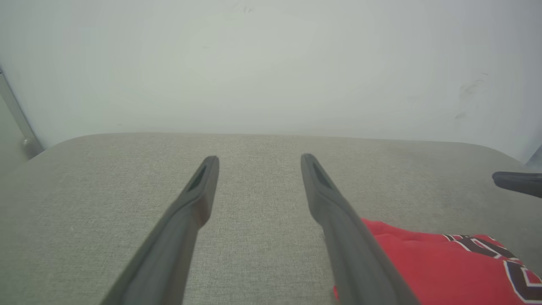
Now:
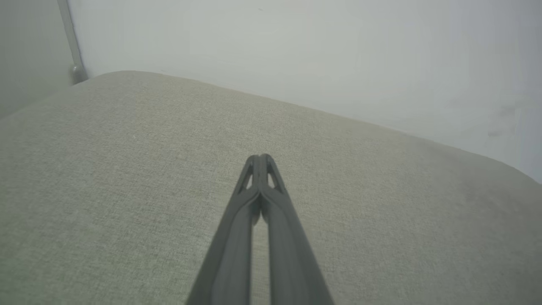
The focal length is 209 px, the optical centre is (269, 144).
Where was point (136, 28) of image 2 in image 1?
[81, 88]
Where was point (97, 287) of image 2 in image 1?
out of view
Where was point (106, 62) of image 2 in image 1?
[58, 128]
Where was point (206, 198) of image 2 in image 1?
hidden
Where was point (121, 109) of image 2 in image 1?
[60, 194]
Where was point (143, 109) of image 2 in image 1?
[85, 188]
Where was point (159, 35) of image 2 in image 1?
[106, 91]
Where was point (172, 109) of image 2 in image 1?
[118, 180]
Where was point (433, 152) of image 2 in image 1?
[403, 157]
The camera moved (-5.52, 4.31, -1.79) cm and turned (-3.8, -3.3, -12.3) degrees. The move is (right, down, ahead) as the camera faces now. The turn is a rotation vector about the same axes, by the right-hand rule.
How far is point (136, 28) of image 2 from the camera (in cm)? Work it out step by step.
Same point in image 1: (81, 88)
Lens distortion: too large to triangulate
Depth ≈ 60.9 cm
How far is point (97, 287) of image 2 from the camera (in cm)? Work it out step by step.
Same point in image 1: out of view, so can't triangulate
Depth ≈ 14.5 cm
